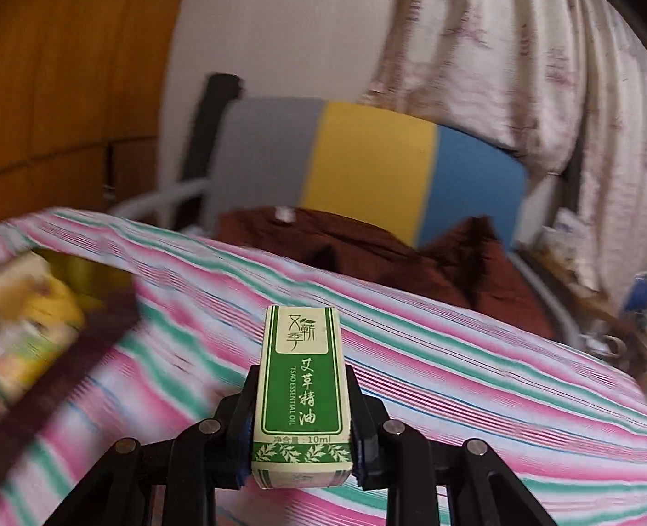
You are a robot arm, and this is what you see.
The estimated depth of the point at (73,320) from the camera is 0.181 m.
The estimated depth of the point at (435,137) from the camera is 0.831 m.
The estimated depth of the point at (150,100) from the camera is 1.020 m.
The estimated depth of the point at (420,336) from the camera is 0.316 m.
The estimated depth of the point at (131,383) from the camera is 0.161 m.
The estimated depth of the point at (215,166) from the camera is 0.951 m.
